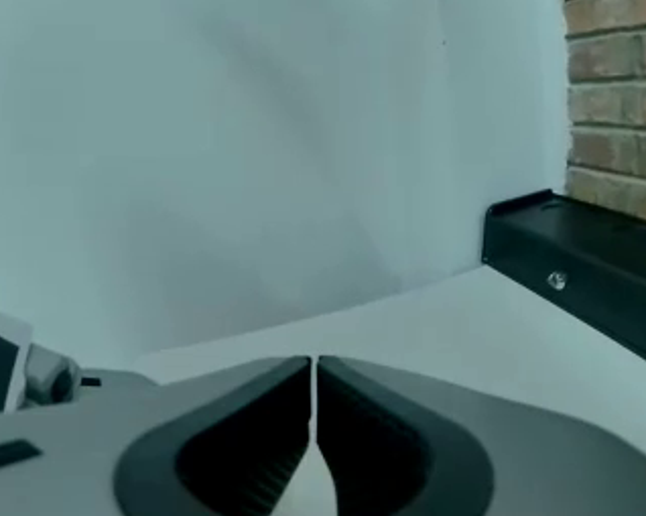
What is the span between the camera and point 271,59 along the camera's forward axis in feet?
1.216

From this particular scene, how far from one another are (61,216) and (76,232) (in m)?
0.034

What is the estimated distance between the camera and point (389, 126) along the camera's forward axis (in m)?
0.439

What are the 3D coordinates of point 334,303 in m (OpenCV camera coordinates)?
(0.020, 0.082, 0.550)

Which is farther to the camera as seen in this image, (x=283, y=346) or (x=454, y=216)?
(x=454, y=216)

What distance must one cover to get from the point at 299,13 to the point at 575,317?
1.681ft

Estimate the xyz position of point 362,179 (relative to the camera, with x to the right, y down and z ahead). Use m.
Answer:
(0.063, -0.123, 0.471)

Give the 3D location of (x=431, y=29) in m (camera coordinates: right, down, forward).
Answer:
(0.127, -0.258, 0.281)

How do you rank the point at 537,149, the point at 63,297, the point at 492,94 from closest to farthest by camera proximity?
the point at 492,94 → the point at 537,149 → the point at 63,297

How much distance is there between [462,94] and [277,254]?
13.88 inches

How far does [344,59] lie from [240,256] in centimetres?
34.3

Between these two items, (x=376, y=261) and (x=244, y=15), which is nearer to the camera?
(x=244, y=15)

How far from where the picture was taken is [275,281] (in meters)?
0.510

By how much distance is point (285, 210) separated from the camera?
0.465 m

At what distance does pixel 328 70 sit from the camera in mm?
392

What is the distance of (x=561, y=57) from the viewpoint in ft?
0.976

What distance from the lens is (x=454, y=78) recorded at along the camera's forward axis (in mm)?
300

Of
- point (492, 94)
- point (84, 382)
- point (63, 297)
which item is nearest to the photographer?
point (84, 382)

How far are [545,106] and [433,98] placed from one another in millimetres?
172

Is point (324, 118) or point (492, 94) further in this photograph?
point (324, 118)

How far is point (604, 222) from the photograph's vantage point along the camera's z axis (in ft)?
0.936

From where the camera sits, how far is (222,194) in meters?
0.434

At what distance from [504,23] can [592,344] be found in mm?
374
